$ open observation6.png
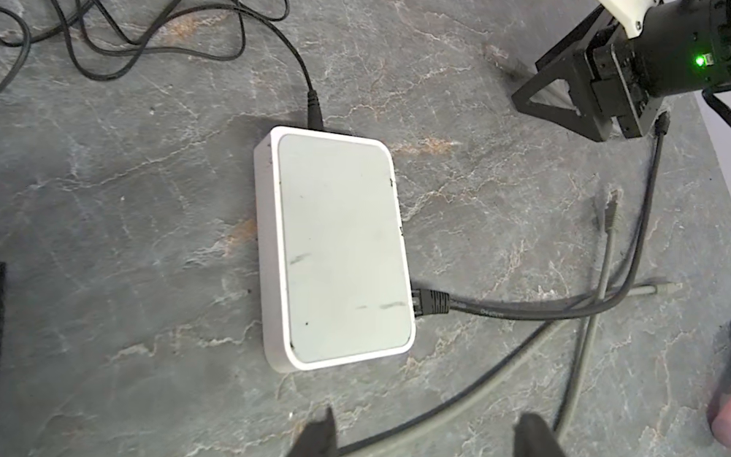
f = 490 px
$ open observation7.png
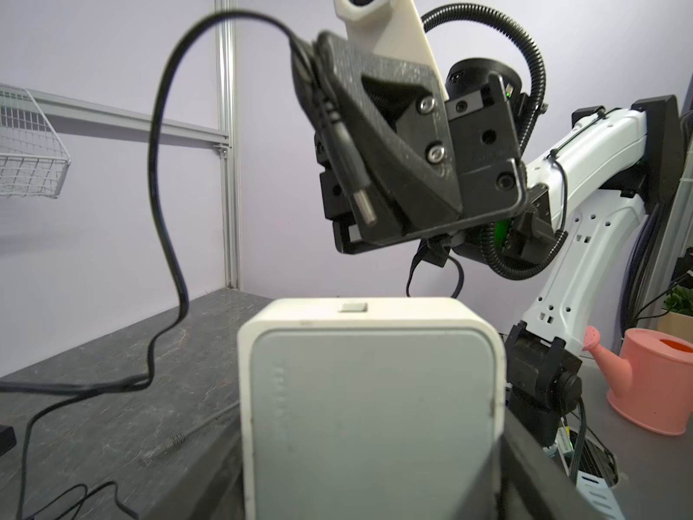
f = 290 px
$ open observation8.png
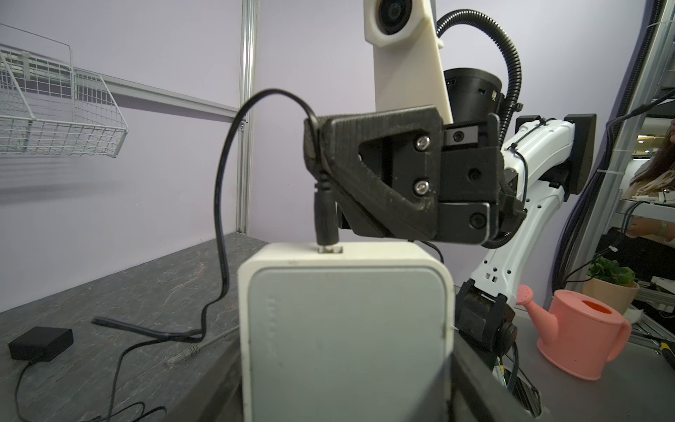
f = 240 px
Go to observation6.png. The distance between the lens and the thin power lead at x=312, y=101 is 27.4 centimetres.
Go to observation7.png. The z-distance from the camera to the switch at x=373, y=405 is 7.5 centimetres.
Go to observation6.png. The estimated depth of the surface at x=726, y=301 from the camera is 51.2 centimetres.
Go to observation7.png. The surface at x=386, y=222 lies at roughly 12.8 centimetres from the camera.
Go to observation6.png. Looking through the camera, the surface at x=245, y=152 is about 24.9 centimetres away.
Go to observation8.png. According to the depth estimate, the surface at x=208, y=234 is 79.2 centimetres from the camera.
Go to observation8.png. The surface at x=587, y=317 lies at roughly 41.5 centimetres from the camera.
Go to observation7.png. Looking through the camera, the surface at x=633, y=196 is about 32.1 centimetres away.
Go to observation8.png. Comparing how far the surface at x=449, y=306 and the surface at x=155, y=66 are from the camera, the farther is the surface at x=155, y=66.
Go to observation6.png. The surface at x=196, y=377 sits 21.6 centimetres from the camera.
